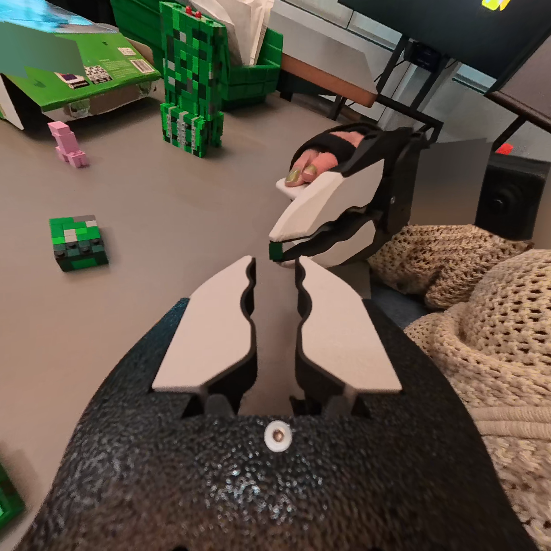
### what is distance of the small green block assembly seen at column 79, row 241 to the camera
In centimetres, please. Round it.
20

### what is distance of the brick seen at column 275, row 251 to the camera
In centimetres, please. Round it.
14

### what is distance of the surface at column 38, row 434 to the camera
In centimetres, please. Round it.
13

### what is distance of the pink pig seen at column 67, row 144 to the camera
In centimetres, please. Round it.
26

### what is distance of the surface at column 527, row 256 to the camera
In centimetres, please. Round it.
20

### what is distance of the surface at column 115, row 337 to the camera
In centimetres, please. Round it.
17

